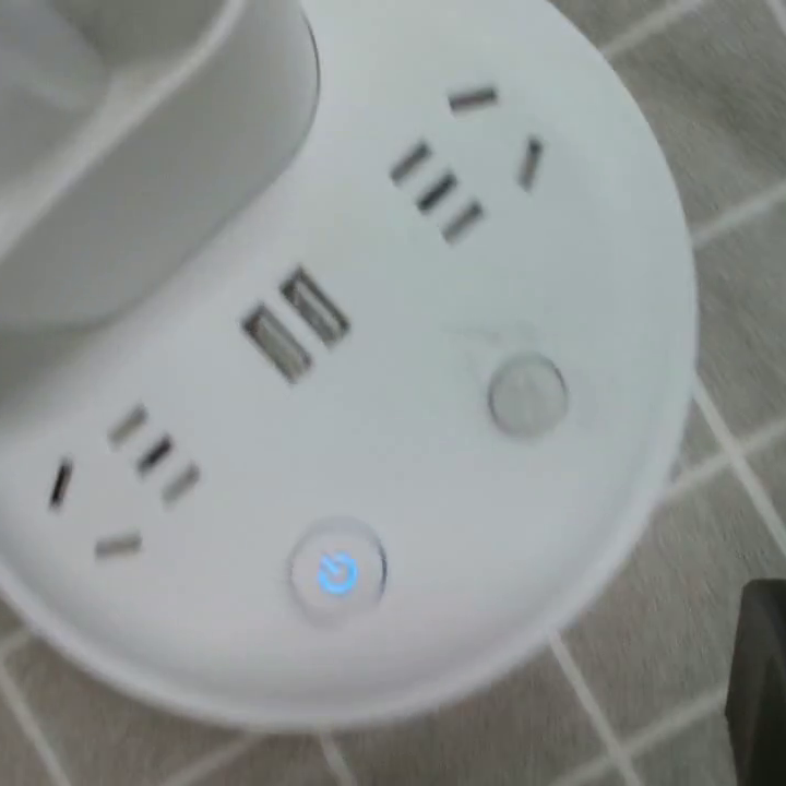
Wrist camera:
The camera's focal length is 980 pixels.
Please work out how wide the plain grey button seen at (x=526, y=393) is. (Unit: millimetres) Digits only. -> 13
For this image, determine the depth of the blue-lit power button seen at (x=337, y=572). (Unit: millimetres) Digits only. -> 162
